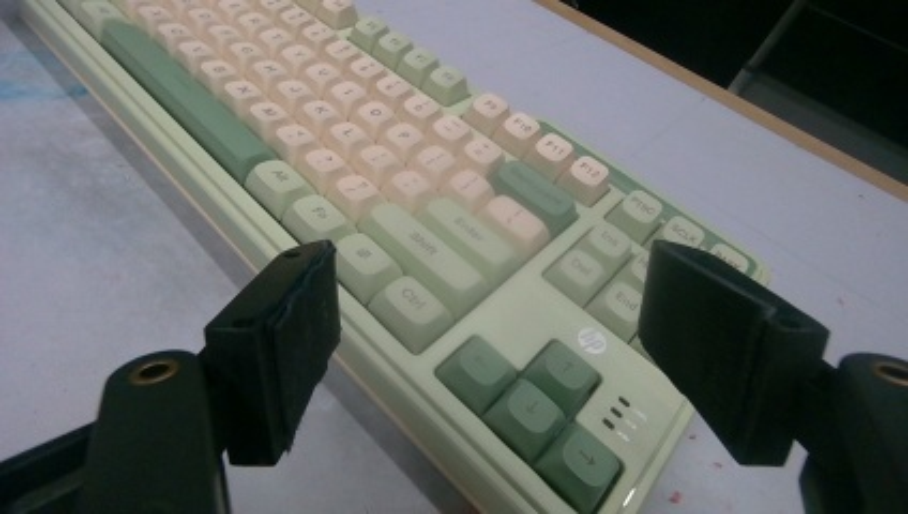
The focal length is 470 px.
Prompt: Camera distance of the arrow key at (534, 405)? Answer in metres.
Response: 0.131 metres

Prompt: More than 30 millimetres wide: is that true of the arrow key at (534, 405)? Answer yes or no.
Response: no

